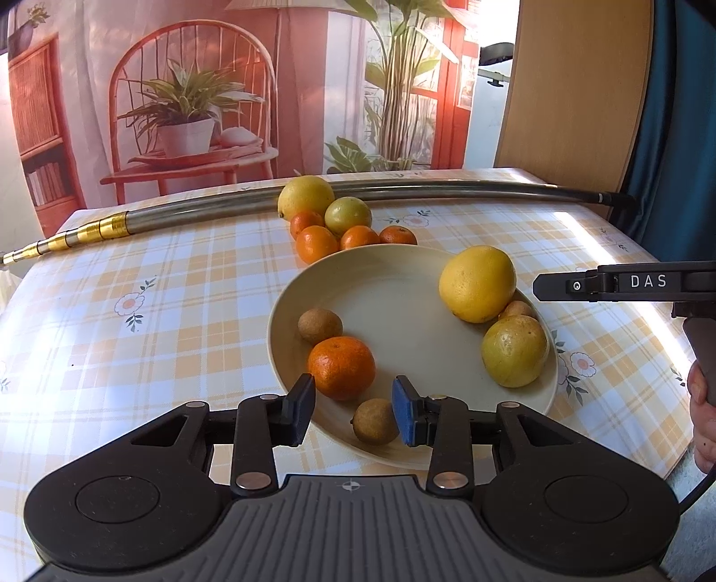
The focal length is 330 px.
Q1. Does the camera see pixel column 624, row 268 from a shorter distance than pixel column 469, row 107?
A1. yes

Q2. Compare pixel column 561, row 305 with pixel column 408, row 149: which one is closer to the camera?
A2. pixel column 561, row 305

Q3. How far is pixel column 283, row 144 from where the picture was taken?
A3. 0.728 metres

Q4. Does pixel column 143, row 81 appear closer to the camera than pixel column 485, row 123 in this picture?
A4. yes

